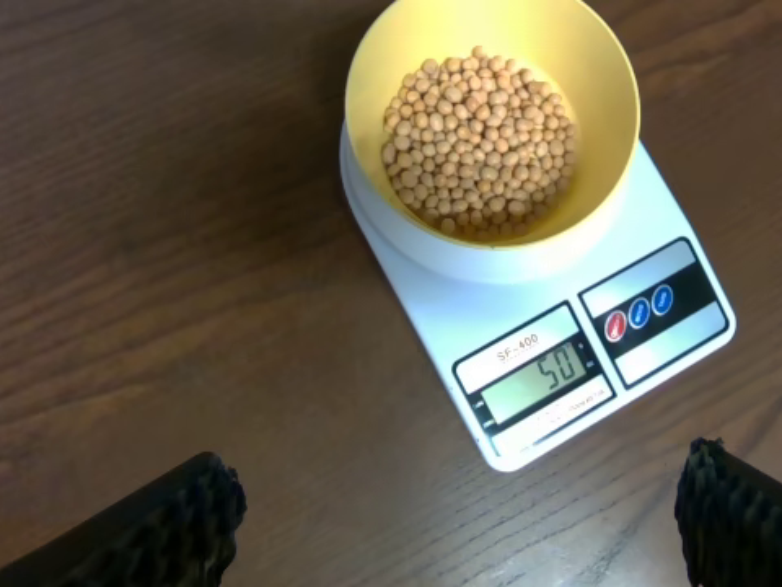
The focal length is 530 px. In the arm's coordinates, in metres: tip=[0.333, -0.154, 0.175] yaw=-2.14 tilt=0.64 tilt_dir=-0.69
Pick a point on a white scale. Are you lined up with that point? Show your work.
White scale: at (551, 348)
Where the gripper would land, going straight down: (427, 424)
Error right in the picture ≈ 0.061 m
Error up in the picture ≈ 0.039 m
Picture right, in the arm's axes = (cos(yaw), sin(yaw)) = (cos(-2.14), sin(-2.14)) = (-0.539, -0.842)
Picture up, in the arm's axes = (-sin(yaw), cos(yaw)) = (0.842, -0.539)
Move = error right × picture right + error up × picture up = 0.061 × (-0.539, -0.842) + 0.039 × (0.842, -0.539) = (0.000, -0.072) m
New position = tip + move = (0.333, -0.154) + (0.000, -0.072) = (0.333, -0.226) m
Length of the move = √(0.000² + (-0.072)²) = 0.072 m
Lined up (within 0.02 m)? 0.072 ≥ 0.02, so no
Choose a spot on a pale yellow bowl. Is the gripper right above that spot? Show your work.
Pale yellow bowl: at (548, 33)
Where the gripper would land, going straight down: (427, 424)
Error right in the picture ≈ 0.049 m
Error up in the picture ≈ 0.175 m
Picture right, in the arm's axes = (cos(yaw), sin(yaw)) = (cos(-2.14), sin(-2.14)) = (-0.539, -0.842)
Picture up, in the arm's axes = (-sin(yaw), cos(yaw)) = (0.842, -0.539)
Move = error right × picture right + error up × picture up = 0.049 × (-0.539, -0.842) + 0.175 × (0.842, -0.539) = (0.121, -0.136) m
New position = tip + move = (0.333, -0.154) + (0.121, -0.136) = (0.454, -0.290) m
Length of the move = √(0.121² + (-0.136)²) = 0.182 m
Lined up (within 0.02 m)? 0.182 ≥ 0.02, so no
